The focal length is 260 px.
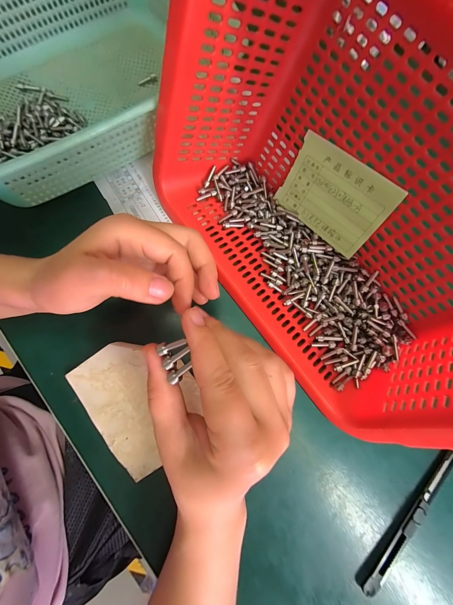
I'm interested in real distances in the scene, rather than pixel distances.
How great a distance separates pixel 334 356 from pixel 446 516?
16.3 centimetres

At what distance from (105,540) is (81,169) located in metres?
0.40

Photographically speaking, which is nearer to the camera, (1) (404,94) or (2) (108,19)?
(1) (404,94)

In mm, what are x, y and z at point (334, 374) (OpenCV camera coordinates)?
(98, 66, 233)

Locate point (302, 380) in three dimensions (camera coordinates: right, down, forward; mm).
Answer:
(69, 70, 231)

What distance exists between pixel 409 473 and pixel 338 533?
0.08m

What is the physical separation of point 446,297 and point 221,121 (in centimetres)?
23.5

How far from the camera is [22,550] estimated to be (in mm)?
192

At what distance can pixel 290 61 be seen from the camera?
0.20 metres

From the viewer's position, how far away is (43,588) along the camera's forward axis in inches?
9.29

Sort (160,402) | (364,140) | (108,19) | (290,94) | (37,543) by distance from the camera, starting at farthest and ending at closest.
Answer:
1. (108,19)
2. (37,543)
3. (290,94)
4. (364,140)
5. (160,402)

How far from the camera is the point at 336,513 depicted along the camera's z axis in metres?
0.22

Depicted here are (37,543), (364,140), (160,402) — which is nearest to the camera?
(160,402)

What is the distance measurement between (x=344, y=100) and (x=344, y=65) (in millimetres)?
20

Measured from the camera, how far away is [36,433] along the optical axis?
284 mm

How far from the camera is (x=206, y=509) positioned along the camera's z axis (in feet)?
0.46

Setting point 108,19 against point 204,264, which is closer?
point 204,264

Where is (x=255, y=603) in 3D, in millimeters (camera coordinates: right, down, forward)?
(23, 239, 203)

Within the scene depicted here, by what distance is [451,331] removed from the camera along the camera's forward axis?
0.20 m

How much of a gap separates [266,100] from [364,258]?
0.538 ft

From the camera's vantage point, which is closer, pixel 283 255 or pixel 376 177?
pixel 376 177

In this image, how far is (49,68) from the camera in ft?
0.94

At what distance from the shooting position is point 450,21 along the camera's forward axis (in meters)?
0.13
